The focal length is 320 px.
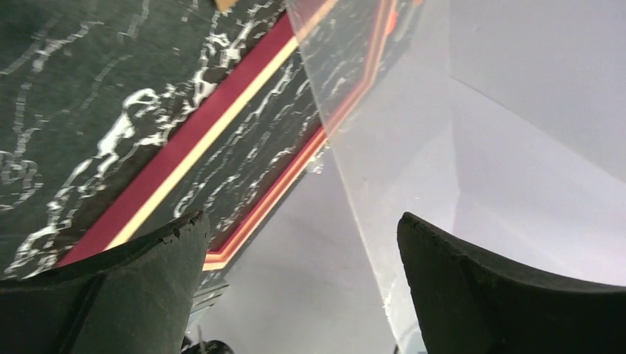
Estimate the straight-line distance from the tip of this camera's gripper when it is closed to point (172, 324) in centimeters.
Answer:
6.8

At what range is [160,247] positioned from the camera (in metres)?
0.10

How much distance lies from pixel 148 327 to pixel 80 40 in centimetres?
12.7

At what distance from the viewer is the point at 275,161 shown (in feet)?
1.57

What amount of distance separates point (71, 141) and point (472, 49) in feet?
2.46

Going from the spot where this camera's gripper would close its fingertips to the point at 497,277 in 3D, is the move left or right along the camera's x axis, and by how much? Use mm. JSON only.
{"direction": "right", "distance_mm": 47}

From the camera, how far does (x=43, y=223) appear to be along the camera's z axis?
0.611 ft

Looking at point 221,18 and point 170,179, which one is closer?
point 221,18

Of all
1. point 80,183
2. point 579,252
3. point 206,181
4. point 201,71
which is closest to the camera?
point 80,183

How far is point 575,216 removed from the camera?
0.70 m

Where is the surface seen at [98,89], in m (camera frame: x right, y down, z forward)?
(-0.107, -0.047, 0.162)

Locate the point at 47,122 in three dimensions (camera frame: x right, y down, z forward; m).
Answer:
(-0.124, -0.028, 0.151)

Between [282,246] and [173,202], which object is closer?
[173,202]

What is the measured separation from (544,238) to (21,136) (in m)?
0.87

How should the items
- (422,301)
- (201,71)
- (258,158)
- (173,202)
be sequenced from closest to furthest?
(422,301) → (201,71) → (173,202) → (258,158)

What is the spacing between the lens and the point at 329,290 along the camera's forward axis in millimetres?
720

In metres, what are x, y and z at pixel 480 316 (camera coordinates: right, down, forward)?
(0.044, 0.034, 0.080)

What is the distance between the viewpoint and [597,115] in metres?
0.62

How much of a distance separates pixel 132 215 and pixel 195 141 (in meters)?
0.07

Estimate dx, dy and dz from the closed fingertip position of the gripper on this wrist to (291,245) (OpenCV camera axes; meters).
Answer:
(-0.035, 0.134, 0.598)

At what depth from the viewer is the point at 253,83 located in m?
0.25

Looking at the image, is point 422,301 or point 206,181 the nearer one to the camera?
point 422,301

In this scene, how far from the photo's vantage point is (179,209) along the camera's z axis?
319 millimetres

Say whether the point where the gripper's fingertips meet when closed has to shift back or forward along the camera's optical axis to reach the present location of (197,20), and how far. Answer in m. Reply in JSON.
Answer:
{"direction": "forward", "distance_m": 0.038}

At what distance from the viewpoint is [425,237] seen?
0.384ft

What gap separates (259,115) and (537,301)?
12.03 inches

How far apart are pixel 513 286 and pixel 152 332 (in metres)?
0.10
